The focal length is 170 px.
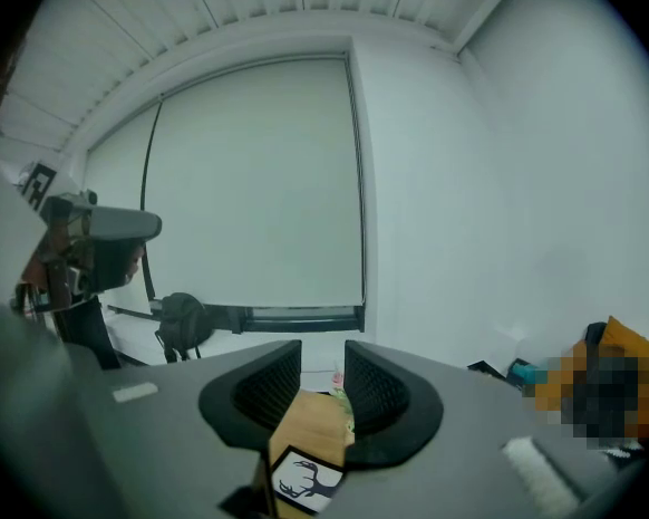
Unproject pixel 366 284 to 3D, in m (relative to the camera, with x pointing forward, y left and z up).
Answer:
(1.009, -0.256, -0.150)

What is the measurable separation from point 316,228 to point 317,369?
81.9 centimetres

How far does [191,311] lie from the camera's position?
0.877 meters

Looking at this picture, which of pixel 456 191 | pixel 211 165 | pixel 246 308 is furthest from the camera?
pixel 246 308

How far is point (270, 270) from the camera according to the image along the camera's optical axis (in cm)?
99.9

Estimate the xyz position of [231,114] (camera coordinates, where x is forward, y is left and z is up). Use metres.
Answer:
(0.889, 0.665, 1.050)

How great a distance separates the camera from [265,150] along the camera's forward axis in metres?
0.925

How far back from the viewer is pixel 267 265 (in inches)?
39.16

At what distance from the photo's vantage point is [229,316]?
1052mm

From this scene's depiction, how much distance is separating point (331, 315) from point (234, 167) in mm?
1271

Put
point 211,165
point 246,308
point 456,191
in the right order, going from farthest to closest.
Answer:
point 246,308 → point 211,165 → point 456,191

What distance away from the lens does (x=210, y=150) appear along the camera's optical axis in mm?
912

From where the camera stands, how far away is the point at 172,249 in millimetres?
973

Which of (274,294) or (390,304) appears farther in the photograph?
(274,294)

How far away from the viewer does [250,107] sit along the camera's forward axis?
889 mm

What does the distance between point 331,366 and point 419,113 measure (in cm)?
155.8

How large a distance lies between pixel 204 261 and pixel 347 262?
94.2 centimetres

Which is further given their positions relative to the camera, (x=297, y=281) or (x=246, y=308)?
(x=246, y=308)

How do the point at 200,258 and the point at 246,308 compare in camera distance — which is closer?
the point at 200,258

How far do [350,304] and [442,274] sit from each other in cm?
55.8

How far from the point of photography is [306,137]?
92.5cm

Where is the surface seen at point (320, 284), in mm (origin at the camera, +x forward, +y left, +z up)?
(1013, 23, -149)

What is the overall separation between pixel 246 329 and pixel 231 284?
0.373 meters
